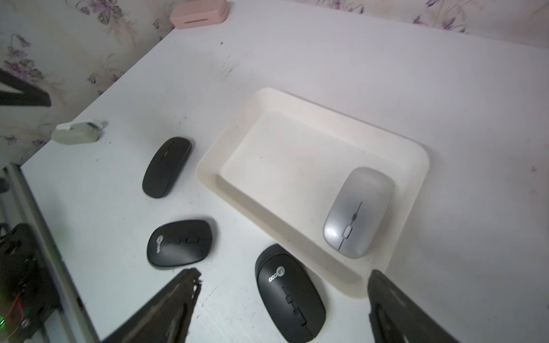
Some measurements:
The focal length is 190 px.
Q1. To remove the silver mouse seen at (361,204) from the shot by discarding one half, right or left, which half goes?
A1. right

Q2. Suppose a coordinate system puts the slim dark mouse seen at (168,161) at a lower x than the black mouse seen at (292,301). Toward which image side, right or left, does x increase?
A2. right

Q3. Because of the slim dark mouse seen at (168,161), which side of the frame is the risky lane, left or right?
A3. left

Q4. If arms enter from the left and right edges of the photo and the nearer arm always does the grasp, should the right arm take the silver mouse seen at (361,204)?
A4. yes

